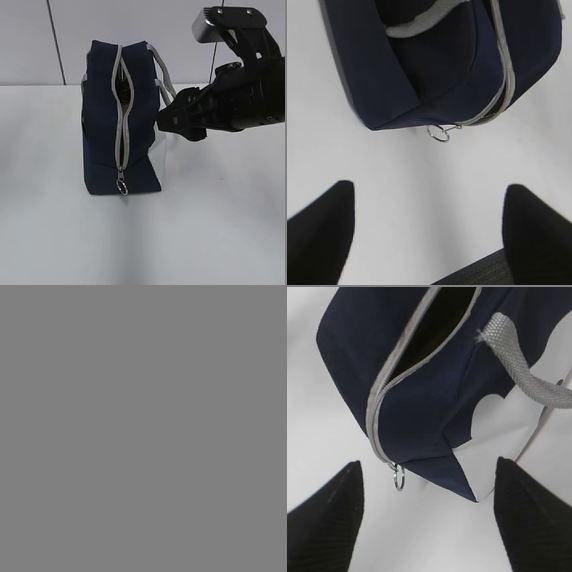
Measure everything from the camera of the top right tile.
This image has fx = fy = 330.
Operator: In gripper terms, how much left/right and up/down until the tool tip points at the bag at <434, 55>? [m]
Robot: right by 0.002, up by 0.034
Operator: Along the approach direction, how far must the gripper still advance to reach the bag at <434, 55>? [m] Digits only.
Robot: 0.164
